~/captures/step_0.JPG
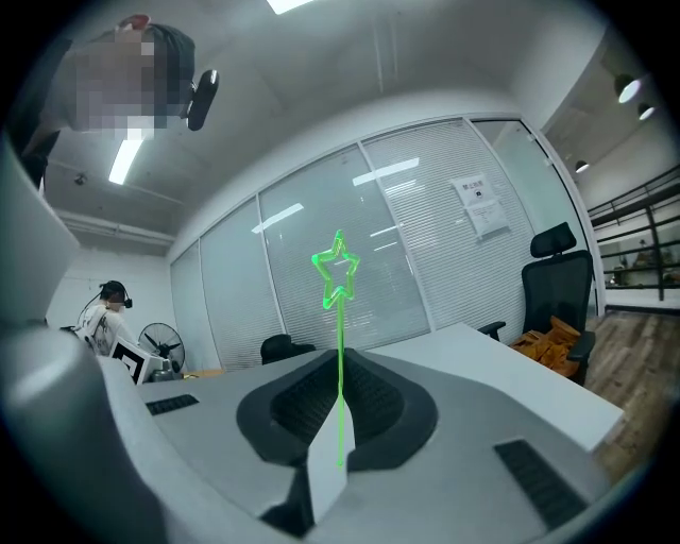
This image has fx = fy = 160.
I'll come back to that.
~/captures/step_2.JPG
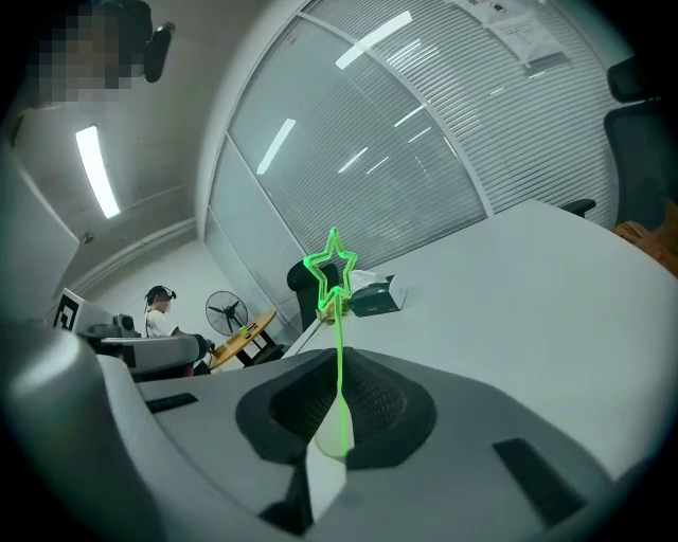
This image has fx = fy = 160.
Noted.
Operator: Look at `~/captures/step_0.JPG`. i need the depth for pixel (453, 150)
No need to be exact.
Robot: 39 inches from the camera.
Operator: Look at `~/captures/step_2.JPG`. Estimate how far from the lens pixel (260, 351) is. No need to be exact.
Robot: 92 inches or so.
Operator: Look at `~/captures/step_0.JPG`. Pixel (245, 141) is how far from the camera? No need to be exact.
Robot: Roughly 63 inches.
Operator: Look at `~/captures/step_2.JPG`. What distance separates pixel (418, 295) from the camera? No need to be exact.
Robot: It's 16 inches away.
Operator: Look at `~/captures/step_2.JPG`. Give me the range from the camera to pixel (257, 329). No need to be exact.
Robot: 52 inches, roughly.
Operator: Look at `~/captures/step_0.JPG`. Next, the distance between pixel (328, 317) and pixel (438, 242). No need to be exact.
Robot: About 37 inches, straight-line.
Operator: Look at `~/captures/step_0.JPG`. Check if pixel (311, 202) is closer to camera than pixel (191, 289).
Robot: Yes
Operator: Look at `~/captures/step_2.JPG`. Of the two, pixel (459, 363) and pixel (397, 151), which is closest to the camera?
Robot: Pixel (459, 363) is closest.
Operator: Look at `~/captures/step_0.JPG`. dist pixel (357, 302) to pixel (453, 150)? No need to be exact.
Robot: Roughly 58 inches in a straight line.
